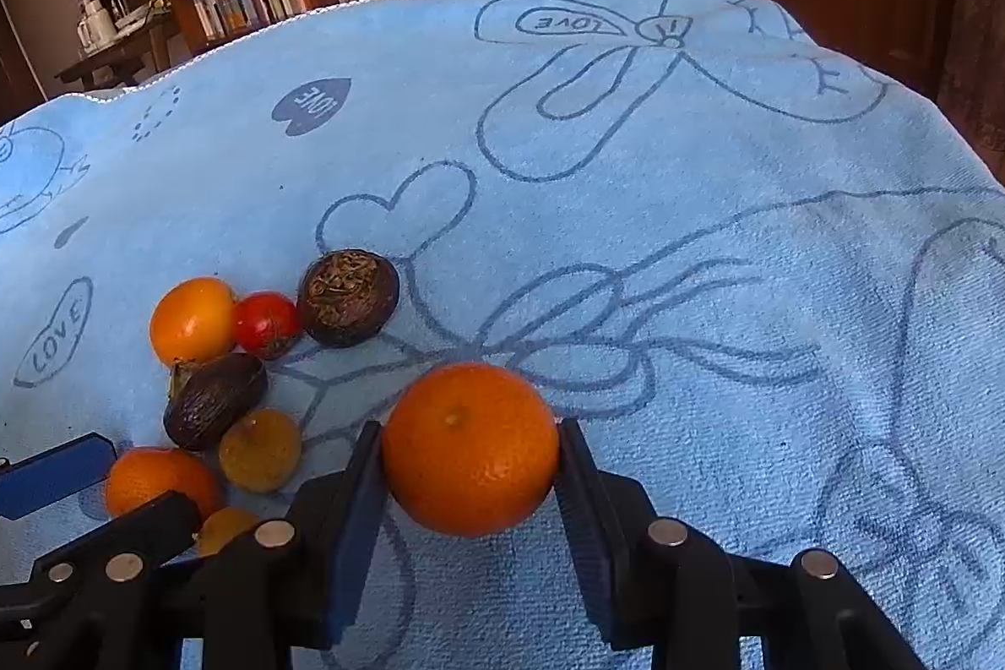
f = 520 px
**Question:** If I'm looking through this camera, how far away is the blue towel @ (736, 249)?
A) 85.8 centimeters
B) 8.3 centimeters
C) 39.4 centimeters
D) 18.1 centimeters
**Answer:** D

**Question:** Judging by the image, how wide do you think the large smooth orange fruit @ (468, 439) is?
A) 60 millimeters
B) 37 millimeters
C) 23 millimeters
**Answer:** B

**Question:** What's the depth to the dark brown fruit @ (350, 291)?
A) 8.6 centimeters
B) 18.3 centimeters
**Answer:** B

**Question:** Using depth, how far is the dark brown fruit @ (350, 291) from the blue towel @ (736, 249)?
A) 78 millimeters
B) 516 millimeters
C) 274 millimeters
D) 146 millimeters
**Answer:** D

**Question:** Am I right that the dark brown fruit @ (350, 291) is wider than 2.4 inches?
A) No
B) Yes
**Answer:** A

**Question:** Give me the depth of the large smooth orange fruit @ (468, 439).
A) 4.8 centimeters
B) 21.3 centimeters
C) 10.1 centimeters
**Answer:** C

